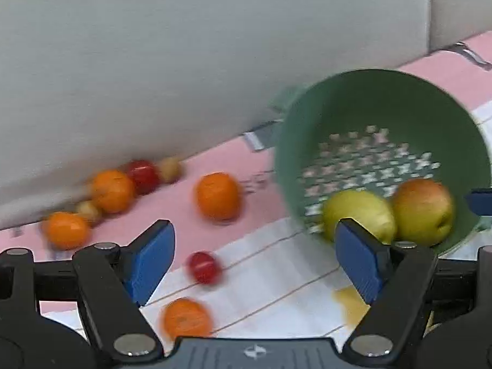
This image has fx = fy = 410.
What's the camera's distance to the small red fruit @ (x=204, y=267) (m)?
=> 0.332
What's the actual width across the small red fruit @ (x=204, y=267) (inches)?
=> 1.4
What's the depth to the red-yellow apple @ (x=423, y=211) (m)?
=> 0.303
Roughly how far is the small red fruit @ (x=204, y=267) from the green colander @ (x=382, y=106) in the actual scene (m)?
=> 0.239
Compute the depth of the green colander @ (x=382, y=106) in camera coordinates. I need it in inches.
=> 16.1
